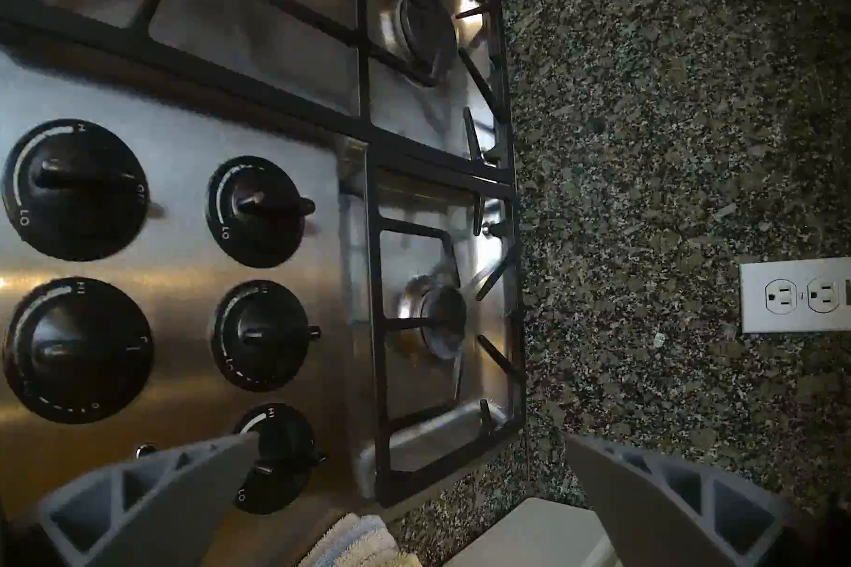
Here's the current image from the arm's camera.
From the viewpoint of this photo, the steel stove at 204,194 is 25 cm away.
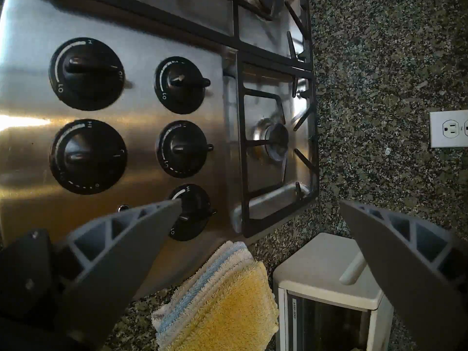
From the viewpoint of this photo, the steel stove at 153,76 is 25 cm away.
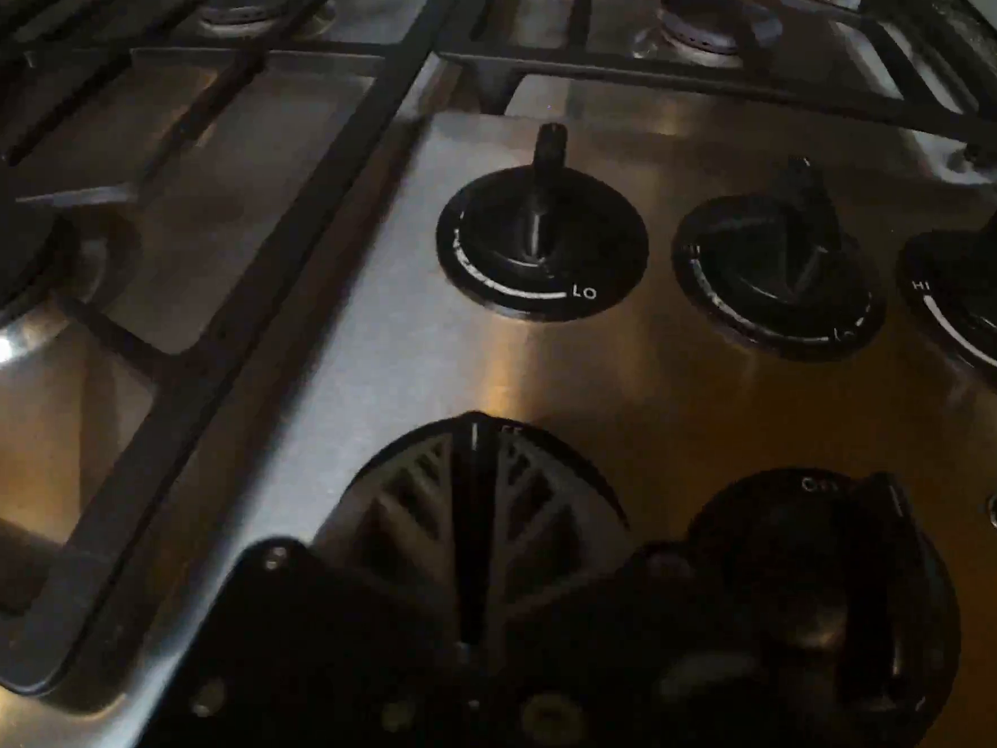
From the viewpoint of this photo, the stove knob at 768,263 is 16 cm away.
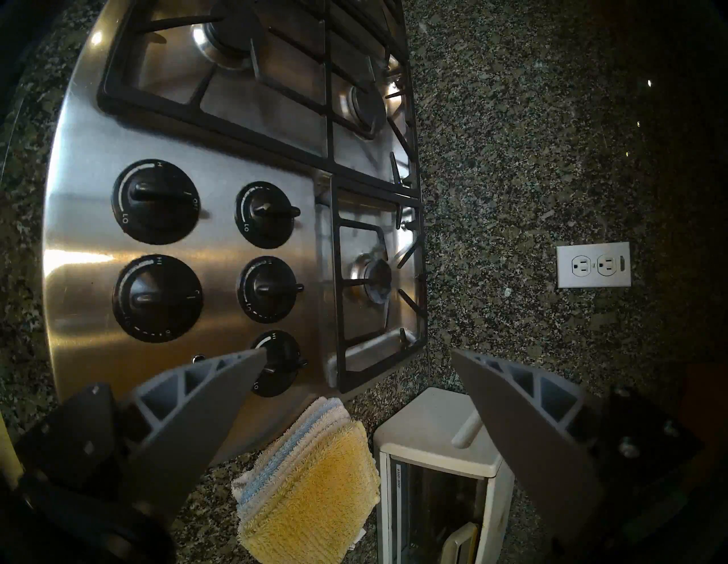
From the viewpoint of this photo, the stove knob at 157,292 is 20 cm away.
